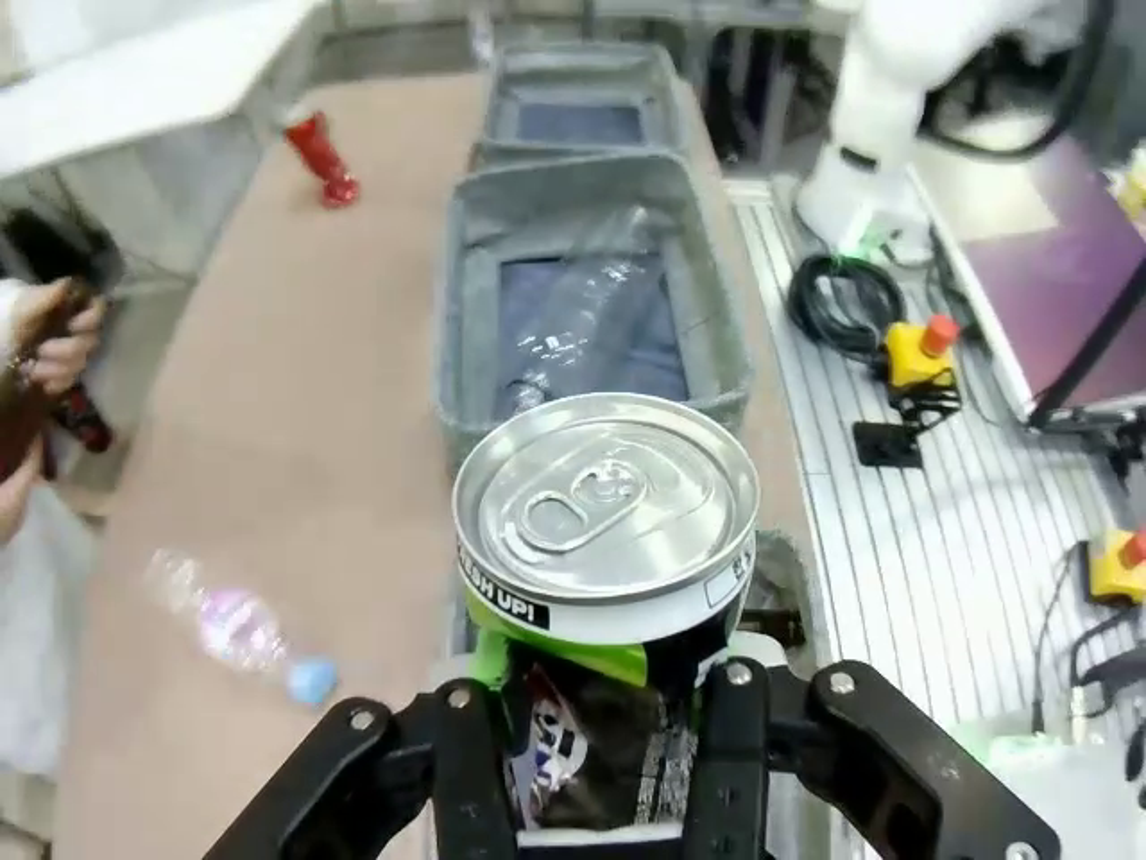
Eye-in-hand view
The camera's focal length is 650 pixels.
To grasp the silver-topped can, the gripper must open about 5.3 cm.
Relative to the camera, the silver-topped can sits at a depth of 11.0 cm.
